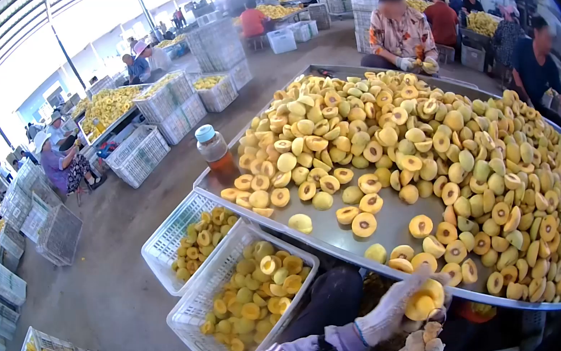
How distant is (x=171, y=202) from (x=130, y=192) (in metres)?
0.607

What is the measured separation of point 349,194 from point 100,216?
6.700 feet

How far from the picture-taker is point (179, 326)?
2.129 feet

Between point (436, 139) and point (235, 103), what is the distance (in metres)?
2.145

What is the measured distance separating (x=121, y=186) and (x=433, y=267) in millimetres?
2441

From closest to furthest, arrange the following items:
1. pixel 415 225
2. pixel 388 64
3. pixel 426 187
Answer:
pixel 415 225 → pixel 426 187 → pixel 388 64

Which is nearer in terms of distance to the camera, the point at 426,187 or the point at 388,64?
the point at 426,187

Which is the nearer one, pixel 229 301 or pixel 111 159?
pixel 229 301

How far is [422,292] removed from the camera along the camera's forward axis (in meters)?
0.246

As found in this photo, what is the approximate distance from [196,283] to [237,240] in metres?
0.246

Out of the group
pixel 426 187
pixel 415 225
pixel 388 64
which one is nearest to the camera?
pixel 415 225

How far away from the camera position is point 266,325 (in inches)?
27.50

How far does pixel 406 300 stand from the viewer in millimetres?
250

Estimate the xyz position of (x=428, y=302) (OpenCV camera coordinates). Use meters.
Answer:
(0.224, 0.189, 0.233)

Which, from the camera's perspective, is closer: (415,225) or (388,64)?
(415,225)

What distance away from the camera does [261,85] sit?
2.338 m

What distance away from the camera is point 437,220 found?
0.618 m

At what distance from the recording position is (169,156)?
186.8 cm

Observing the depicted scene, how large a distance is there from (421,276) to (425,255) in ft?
0.883

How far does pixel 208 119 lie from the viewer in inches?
82.63

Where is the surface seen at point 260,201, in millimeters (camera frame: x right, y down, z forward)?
(-66, 83, 714)

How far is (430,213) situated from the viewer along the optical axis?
24.67 inches

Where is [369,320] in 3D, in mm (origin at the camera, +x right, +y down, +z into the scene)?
(143, 225, 270)
